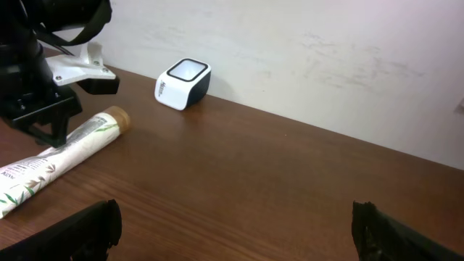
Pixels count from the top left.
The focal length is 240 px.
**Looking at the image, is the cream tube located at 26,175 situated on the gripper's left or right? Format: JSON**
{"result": "left"}

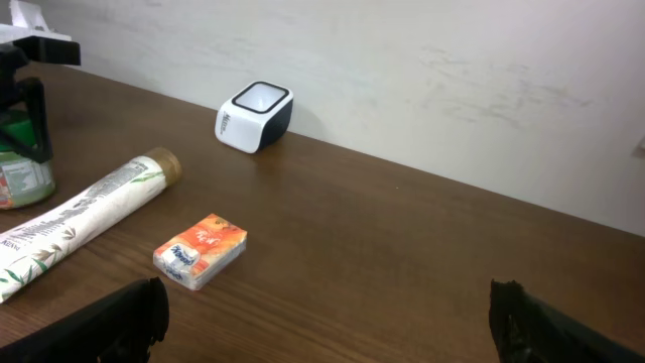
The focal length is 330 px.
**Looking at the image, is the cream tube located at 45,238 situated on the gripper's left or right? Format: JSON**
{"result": "left"}

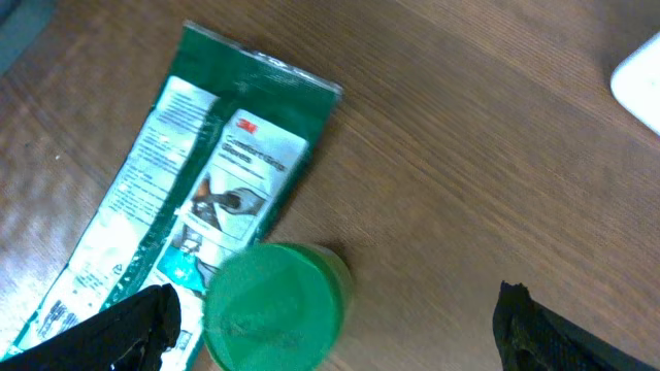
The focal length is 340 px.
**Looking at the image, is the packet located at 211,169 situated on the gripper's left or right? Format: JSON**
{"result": "left"}

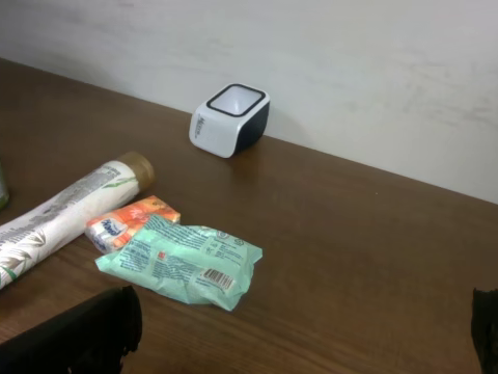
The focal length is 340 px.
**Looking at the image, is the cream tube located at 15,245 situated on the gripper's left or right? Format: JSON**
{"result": "left"}

